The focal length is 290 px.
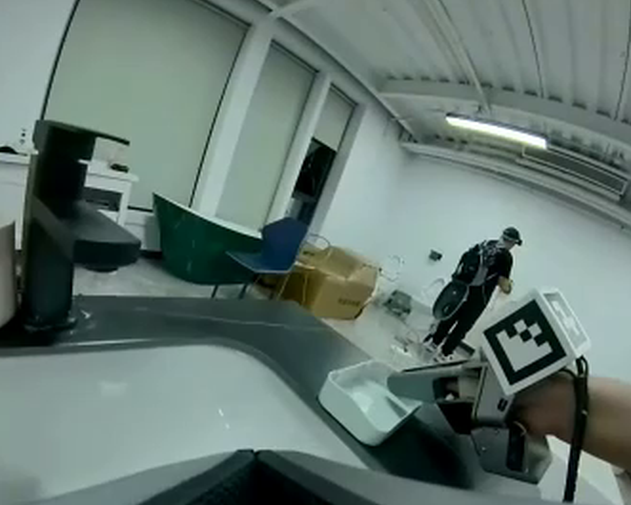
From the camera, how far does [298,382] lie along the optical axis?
11.72 inches

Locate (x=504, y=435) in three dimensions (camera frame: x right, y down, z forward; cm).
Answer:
(17.8, 15.1, 21.1)

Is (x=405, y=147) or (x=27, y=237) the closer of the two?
(x=27, y=237)

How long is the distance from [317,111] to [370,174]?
57.46 inches

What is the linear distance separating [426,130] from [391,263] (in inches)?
90.03

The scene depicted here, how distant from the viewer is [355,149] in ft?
13.694

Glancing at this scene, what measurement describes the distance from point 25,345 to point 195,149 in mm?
2933

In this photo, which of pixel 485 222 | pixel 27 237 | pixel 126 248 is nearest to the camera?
pixel 126 248

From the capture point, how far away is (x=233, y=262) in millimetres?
2358

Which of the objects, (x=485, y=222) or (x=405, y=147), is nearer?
(x=485, y=222)

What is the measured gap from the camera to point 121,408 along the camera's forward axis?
6.33 inches

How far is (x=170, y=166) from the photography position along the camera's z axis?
2.569m

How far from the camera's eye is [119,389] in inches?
6.93

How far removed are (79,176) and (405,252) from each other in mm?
4945

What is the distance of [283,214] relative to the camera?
3595mm

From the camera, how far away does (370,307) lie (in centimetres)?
402.0

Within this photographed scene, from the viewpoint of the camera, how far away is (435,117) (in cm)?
414.9

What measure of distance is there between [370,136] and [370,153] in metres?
0.250

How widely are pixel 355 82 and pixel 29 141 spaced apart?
3.707 metres

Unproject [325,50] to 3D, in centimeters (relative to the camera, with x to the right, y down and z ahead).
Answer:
(19.4, -237.8, 321.1)

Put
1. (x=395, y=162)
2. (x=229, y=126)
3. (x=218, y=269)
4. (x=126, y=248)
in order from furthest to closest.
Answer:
(x=395, y=162) → (x=229, y=126) → (x=218, y=269) → (x=126, y=248)

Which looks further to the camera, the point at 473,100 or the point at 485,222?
the point at 485,222

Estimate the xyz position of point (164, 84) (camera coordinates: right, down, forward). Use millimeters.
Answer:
(-1268, -1591, 2288)
